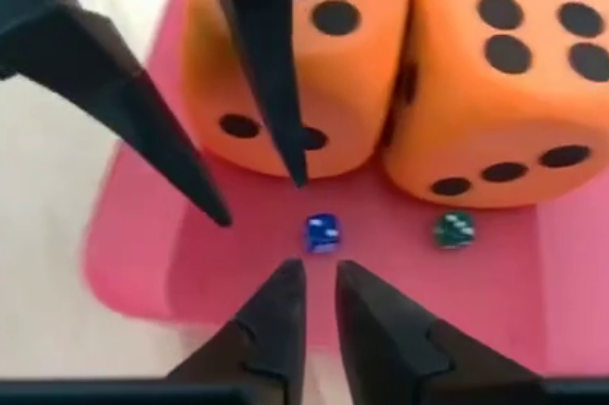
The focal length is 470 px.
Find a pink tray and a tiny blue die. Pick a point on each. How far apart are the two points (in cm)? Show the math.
Pink tray: at (573, 303), depth ≈ 20.3 cm
Tiny blue die: at (321, 232), depth ≈ 20.3 cm
Difference across the image ≈ 11.4 cm
Depth difference = 20.3 − 20.3 = 0.0 cm
Distance = √(difference across the image² + depth difference²) = √(11.4² + 0.0²) = 11.4 cm
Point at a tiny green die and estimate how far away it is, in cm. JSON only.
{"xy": [452, 232], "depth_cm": 20.4}
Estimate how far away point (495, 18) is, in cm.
16.2
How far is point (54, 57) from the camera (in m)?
0.10
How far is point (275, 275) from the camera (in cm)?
9.6
